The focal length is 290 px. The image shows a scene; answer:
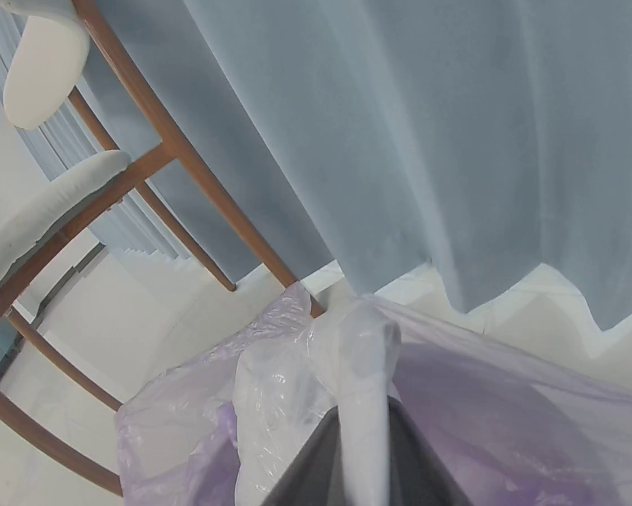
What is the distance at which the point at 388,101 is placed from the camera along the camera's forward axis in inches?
8.83

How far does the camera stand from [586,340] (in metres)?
0.267

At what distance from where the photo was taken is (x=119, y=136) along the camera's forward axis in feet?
1.702

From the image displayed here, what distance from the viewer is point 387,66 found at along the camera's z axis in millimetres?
195

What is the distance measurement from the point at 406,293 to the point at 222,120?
0.419 m

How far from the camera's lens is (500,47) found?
185 millimetres

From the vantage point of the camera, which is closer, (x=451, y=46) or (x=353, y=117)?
(x=451, y=46)

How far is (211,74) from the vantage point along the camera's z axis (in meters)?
0.396

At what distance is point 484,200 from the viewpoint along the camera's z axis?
0.266 meters

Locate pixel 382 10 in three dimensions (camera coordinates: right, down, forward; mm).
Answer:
(41, -177, 170)

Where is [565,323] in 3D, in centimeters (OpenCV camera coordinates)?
(33.8, 9.8, 30.1)

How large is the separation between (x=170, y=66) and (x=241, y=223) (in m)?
0.270

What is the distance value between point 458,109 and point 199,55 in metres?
0.383

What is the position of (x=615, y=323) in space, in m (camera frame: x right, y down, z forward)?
(0.344, 0.084, 0.221)

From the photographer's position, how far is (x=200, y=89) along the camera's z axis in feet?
1.338

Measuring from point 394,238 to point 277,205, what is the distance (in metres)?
0.221

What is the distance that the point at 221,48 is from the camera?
274 millimetres

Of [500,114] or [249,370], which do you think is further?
[500,114]

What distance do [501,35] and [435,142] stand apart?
0.116 m

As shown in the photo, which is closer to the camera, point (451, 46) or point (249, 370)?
point (249, 370)

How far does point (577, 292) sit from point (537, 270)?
70mm

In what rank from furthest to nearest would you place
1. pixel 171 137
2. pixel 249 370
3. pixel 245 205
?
pixel 245 205, pixel 171 137, pixel 249 370

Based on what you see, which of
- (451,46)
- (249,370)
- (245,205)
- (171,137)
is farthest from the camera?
(245,205)
